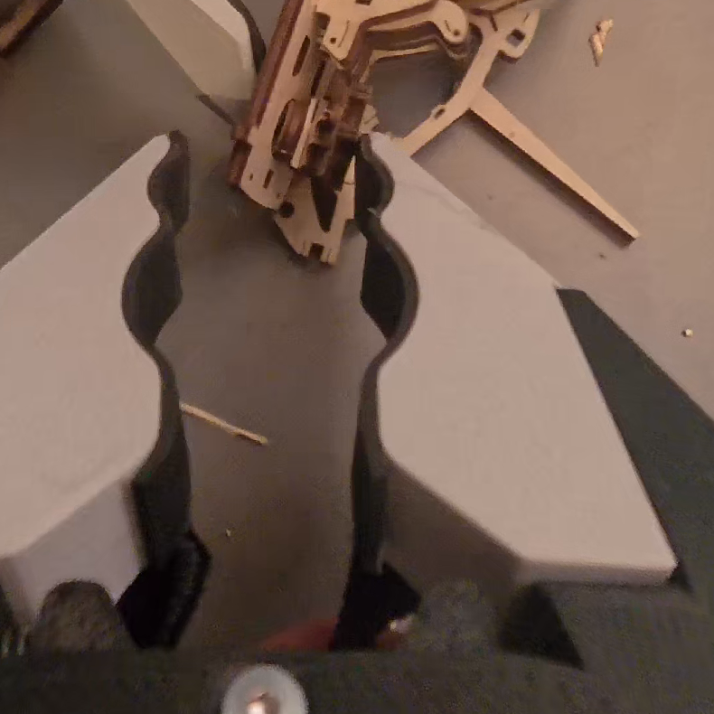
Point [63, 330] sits 8.4 centimeters from the camera.
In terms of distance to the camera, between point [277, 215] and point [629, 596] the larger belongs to point [277, 215].
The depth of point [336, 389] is 16.0 centimeters.
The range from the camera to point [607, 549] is 7.2 centimeters.
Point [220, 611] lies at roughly 15.2 centimeters from the camera.
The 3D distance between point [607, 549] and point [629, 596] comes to 0.4 centimeters.
